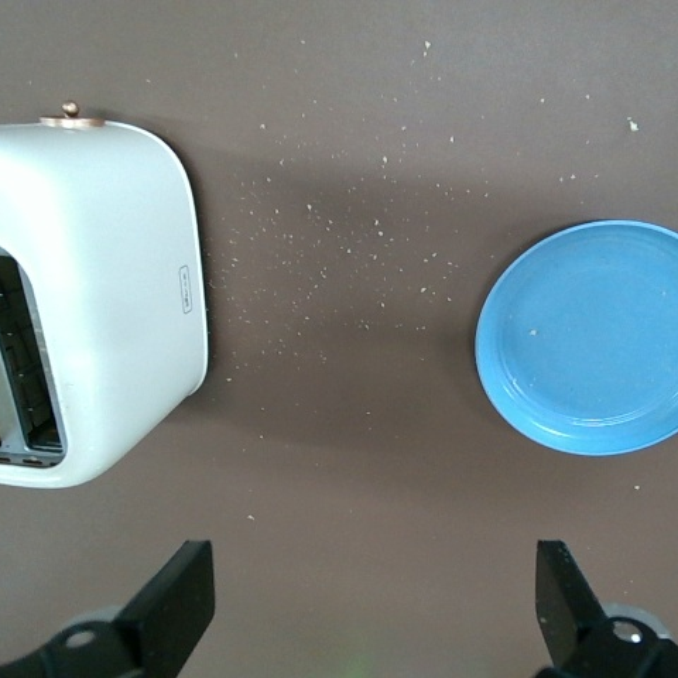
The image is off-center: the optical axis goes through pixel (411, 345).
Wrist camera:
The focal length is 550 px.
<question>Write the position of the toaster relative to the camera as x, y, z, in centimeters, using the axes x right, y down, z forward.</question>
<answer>(-18.7, -4.3, 30.5)</answer>
